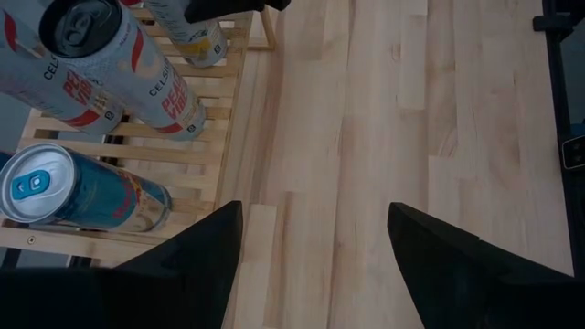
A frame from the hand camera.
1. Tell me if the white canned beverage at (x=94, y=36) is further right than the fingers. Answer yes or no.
No
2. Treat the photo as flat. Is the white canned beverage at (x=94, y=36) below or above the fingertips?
Above
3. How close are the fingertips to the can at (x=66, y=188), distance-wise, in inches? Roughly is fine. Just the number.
6
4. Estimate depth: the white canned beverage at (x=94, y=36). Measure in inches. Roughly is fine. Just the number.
7
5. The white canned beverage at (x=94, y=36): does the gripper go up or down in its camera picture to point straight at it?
up
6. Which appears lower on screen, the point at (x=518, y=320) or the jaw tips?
The point at (x=518, y=320)
